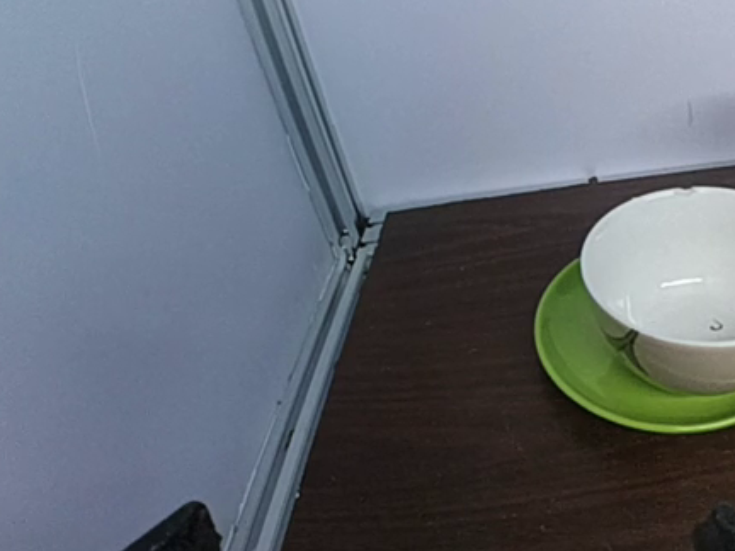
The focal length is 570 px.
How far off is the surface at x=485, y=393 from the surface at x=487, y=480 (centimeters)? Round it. About 6 centimeters, straight-line.
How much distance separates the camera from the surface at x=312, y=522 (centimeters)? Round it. About 26 centimeters from the camera.
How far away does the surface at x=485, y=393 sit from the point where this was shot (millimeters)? 296 millimeters from the camera.
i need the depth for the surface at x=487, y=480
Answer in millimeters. Close to 253 millimeters.
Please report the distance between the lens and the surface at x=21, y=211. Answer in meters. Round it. It's roughly 0.22 meters from the lens.
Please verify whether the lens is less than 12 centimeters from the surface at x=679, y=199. no
